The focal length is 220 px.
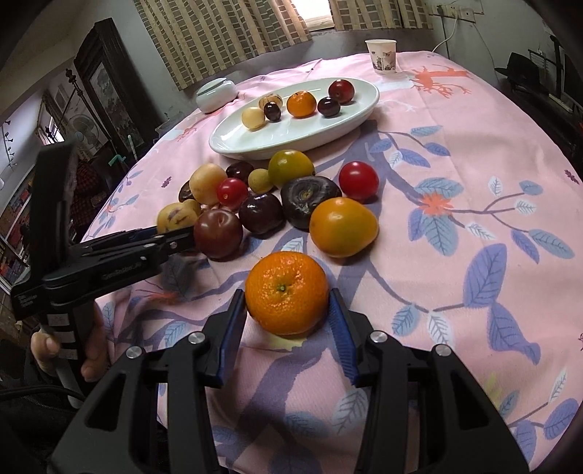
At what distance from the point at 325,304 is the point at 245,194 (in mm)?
140

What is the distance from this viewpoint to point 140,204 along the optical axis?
33.7cm

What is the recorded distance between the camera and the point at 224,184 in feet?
0.677

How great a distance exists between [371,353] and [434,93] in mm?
376

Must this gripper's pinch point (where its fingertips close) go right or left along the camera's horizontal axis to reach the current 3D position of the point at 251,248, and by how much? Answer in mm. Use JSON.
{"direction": "left", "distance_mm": 31}

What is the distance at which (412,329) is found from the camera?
0.331ft

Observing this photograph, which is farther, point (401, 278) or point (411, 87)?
point (411, 87)

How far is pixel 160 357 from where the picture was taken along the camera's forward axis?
0.067m

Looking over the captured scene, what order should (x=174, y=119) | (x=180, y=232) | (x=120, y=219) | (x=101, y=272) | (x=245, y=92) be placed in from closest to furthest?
(x=101, y=272), (x=180, y=232), (x=120, y=219), (x=245, y=92), (x=174, y=119)

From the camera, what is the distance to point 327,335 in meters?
0.116

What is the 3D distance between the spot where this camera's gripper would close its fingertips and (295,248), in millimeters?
47

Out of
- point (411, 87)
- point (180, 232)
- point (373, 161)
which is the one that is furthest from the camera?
point (411, 87)

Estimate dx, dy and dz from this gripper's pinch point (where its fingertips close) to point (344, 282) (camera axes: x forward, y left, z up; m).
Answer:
(0.007, -0.034, 0.009)

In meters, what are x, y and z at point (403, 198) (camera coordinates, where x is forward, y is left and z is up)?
(0.158, -0.090, 0.031)

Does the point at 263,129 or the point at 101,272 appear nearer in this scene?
the point at 101,272

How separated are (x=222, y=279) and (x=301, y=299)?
0.086m

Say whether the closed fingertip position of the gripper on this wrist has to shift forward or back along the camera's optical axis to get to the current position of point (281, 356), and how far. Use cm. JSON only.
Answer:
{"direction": "back", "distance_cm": 2.7}

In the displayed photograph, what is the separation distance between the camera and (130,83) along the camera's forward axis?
3.465ft

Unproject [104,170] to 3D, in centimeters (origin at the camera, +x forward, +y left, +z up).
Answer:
(142.5, 164.8, 61.0)

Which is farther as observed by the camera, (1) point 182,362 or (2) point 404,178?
(2) point 404,178

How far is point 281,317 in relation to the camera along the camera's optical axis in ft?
0.334

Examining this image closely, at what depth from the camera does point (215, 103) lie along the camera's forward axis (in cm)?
56.8

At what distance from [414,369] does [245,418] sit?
7.7 cm

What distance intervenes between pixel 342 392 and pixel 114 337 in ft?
0.632

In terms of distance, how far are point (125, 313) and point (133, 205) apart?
0.886 ft

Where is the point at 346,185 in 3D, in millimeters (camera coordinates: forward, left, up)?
(164, -44, 40)

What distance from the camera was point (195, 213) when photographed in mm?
194
